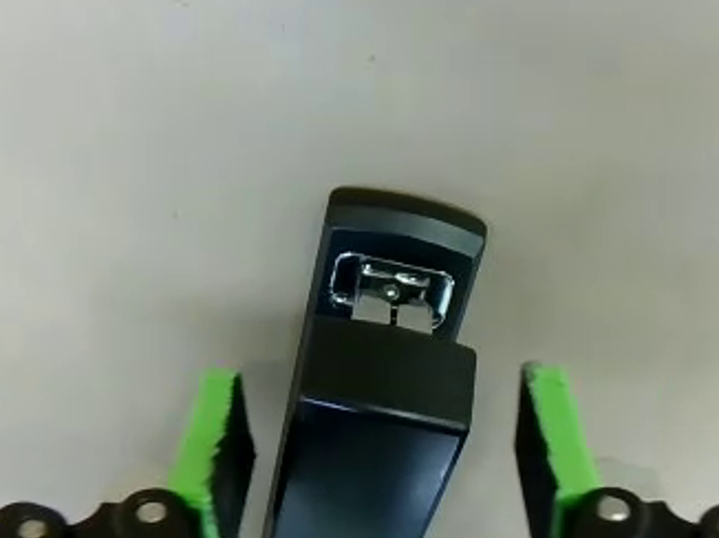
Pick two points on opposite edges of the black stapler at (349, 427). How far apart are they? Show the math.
True span ~ 2.8 cm
Endpoints: (287, 416), (463, 449)
Span in the image = sqrt((463 - 287)**2 + (449 - 416)**2) = 179 px
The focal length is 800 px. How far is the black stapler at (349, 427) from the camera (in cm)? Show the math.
Distance = focal length * true span / span in the image = 800 * 2.8 / 179 = 12.5 cm
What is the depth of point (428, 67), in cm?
15.2
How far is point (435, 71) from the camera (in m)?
0.15
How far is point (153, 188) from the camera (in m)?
0.17
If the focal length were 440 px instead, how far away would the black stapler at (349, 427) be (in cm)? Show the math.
Distance = focal length * true span / span in the image = 440 * 2.8 / 179 = 6.9 cm
